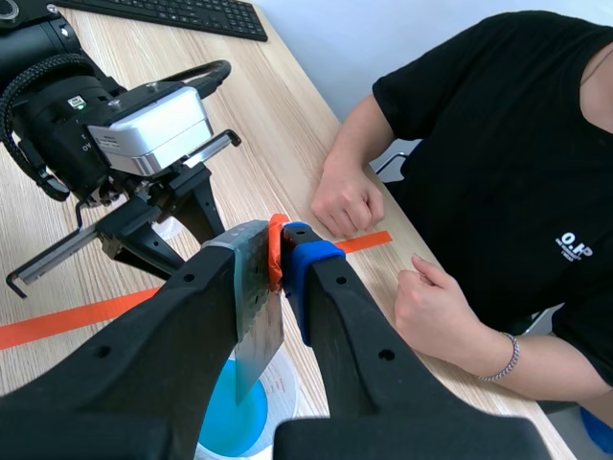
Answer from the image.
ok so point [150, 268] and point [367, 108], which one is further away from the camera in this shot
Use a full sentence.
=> Seen from the camera, of point [150, 268] and point [367, 108] the further one is point [367, 108].
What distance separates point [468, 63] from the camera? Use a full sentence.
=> The z-distance from the camera to point [468, 63] is 55.0 cm.
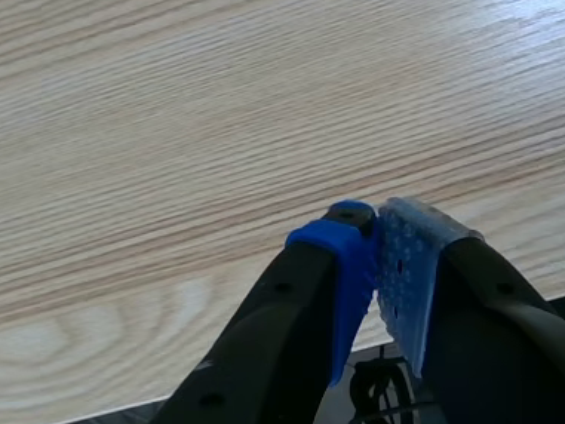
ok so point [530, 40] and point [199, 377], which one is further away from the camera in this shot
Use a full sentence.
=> Seen from the camera, of point [530, 40] and point [199, 377] the further one is point [530, 40].
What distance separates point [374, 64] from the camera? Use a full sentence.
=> The z-distance from the camera to point [374, 64] is 18.7 cm.
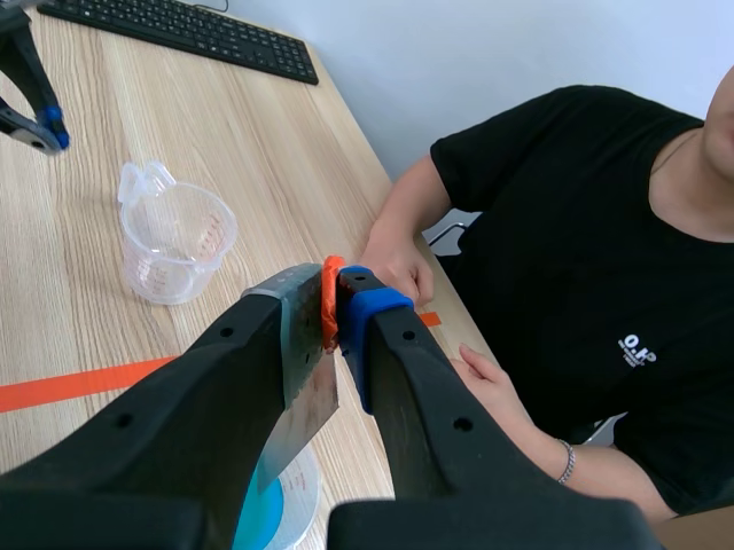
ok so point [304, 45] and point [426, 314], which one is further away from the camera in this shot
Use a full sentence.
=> Seen from the camera, of point [304, 45] and point [426, 314] the further one is point [304, 45].
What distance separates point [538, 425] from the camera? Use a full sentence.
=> The z-distance from the camera to point [538, 425] is 66.5 cm.
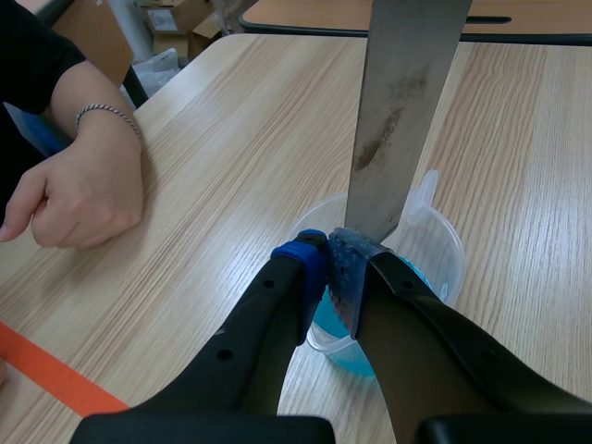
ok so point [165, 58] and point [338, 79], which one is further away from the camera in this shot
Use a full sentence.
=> Seen from the camera, of point [165, 58] and point [338, 79] the further one is point [165, 58].
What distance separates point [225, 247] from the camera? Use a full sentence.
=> The z-distance from the camera to point [225, 247] is 31.9 cm.
